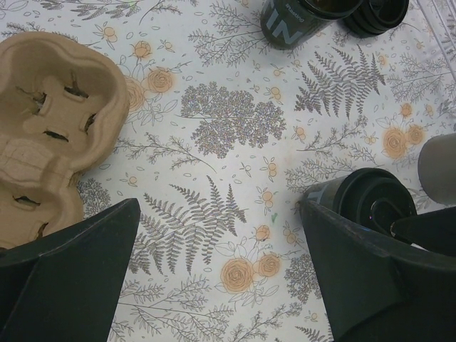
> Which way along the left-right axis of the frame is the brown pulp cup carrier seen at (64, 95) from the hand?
left
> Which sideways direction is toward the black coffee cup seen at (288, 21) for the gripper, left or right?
right
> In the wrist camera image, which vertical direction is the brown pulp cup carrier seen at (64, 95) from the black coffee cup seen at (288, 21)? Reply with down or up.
down
